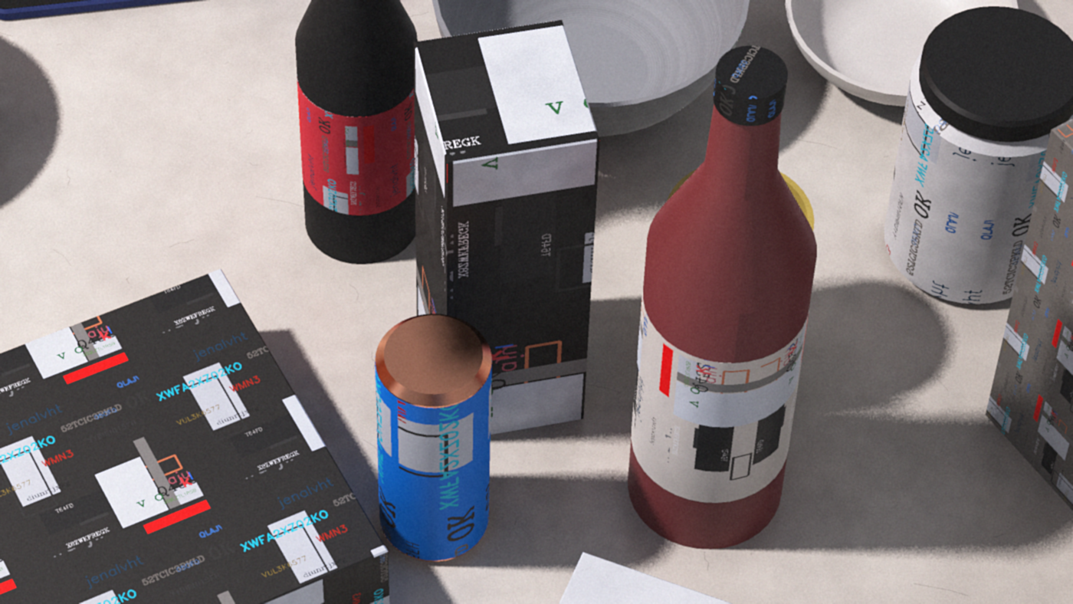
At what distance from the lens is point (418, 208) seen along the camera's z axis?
4.957ft

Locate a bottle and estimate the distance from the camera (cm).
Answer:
[723, 324], 137.4 cm

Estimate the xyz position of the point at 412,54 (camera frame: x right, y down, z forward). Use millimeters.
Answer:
(-60, -120, 1521)

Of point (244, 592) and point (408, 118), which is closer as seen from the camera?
point (244, 592)

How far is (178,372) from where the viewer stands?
150.6 cm

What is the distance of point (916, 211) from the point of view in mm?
1573

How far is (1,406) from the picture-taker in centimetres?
149.1

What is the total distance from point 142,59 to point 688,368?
0.441m

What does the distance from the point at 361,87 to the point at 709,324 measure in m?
0.239

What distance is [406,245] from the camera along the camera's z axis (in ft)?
5.329

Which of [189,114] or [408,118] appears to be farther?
[189,114]

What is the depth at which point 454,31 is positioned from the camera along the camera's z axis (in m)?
1.673

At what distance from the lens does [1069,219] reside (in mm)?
1416

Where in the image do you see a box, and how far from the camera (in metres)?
[509,210], 1.417 metres

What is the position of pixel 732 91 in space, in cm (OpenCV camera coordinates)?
(8.1, -8.7, 129.3)

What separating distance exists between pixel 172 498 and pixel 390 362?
5.19 inches

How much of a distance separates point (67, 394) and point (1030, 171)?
479mm

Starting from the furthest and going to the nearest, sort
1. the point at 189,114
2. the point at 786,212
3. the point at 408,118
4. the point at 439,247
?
the point at 189,114 > the point at 408,118 > the point at 439,247 > the point at 786,212

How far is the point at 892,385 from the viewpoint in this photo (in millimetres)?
1577
